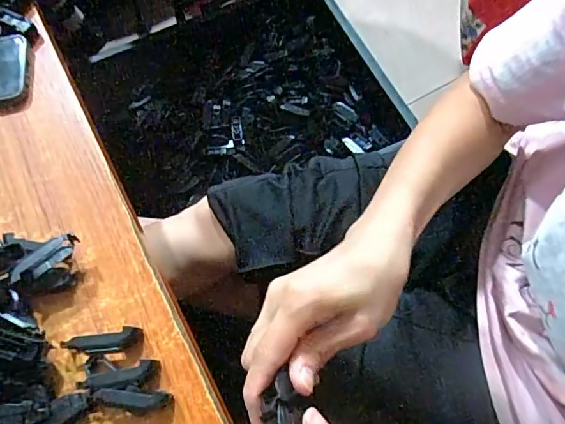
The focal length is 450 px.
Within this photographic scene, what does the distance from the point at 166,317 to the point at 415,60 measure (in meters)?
1.013

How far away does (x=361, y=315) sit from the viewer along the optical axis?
25.5cm

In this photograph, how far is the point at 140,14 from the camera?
1.068m

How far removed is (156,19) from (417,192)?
101.9 cm

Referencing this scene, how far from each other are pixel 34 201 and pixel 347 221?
0.287 m

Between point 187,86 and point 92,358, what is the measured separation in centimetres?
62.9

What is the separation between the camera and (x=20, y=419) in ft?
0.918

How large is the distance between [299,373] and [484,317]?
0.233 meters

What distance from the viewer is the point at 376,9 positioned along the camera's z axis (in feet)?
3.862

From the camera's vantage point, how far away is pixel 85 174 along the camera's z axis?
1.244 ft

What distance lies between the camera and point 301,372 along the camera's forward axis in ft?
0.813

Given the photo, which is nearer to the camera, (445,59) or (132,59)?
(132,59)

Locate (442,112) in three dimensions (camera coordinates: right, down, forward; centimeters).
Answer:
(12.9, -8.1, 37.9)

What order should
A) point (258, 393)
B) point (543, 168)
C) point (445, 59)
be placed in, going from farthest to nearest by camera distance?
point (445, 59) > point (543, 168) > point (258, 393)

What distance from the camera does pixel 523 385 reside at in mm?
384

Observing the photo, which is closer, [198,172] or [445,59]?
[198,172]

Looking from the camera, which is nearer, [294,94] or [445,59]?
[294,94]

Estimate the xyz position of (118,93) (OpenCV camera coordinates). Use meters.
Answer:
(-0.305, -0.220, 0.820)

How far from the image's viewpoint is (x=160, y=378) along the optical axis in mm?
310

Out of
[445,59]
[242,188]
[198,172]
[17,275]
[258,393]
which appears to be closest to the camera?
[258,393]

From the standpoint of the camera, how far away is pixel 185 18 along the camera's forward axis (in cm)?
84.7

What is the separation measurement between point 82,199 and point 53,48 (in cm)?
17.3

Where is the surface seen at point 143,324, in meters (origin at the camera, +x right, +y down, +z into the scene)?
(-0.103, 0.083, 0.327)
